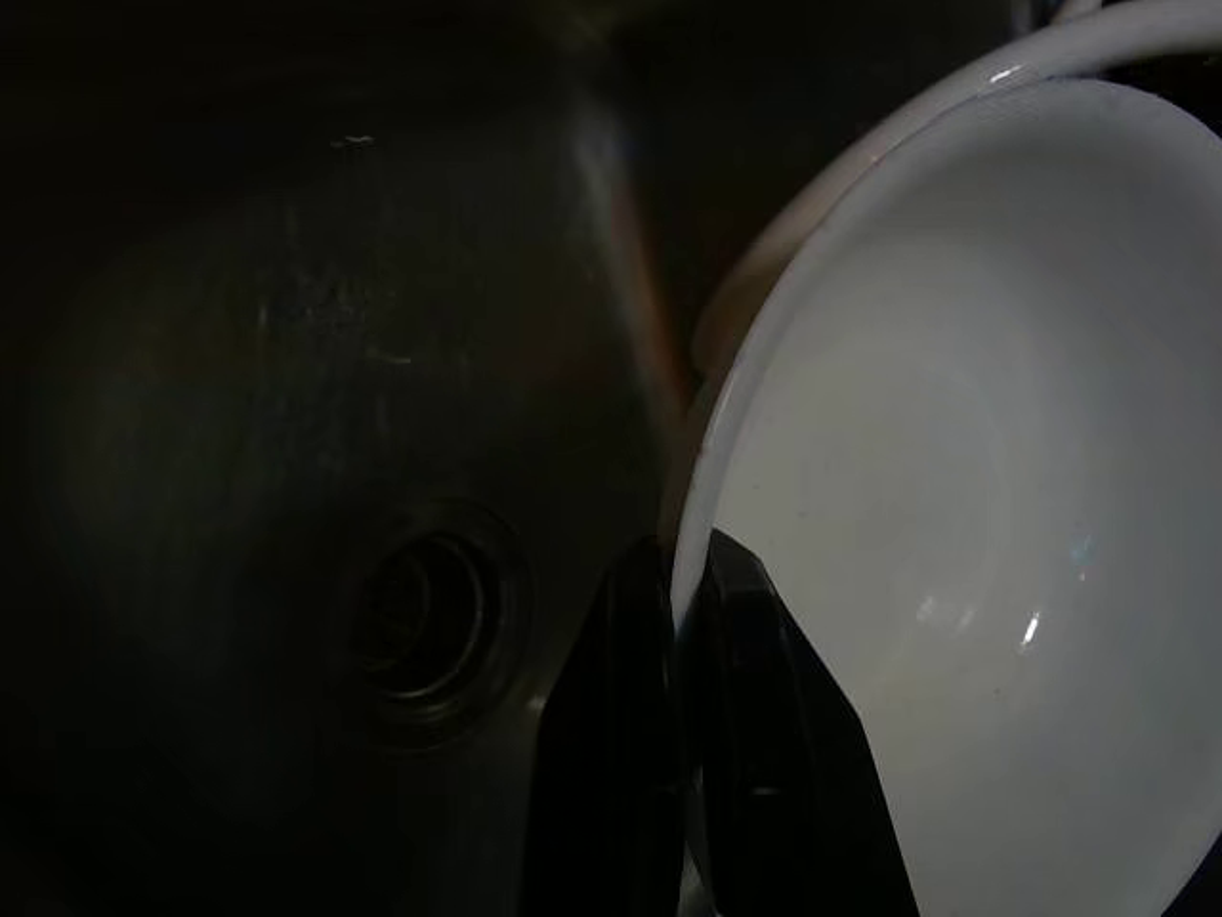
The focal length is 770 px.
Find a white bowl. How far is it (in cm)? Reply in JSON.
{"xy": [965, 430], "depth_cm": 14.6}
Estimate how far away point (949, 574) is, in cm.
15.3
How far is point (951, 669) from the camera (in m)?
0.152
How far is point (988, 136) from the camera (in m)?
0.093
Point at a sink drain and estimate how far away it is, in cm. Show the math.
Location: (464, 660)
Opposite edges: (425, 748), (451, 505)
Size in pixels = √((451 - 425)² + (748 - 505)²) = 244 px
Actual size ≈ 10.6 cm
Depth = focal length × actual size / size in pixels = 770 × 10.6 / 244 = 33.5 cm
